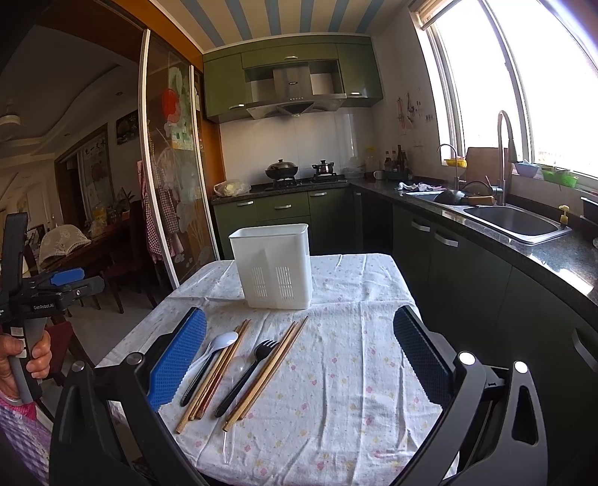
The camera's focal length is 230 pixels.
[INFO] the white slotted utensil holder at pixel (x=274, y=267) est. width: 14 cm
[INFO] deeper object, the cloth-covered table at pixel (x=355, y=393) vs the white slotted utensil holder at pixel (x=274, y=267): The white slotted utensil holder
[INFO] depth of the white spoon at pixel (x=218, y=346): 34 cm
